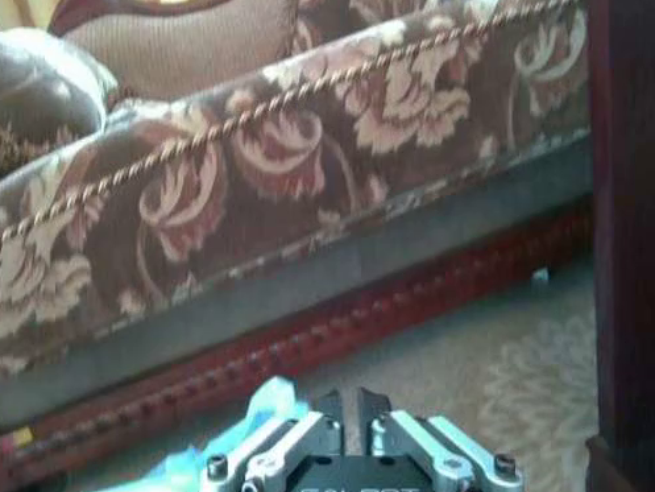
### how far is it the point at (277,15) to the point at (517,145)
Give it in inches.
I get 40.3 inches.

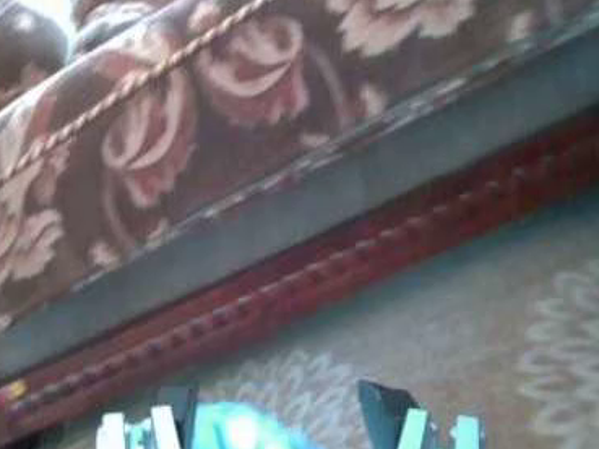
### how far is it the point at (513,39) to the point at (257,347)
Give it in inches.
I get 22.2 inches.

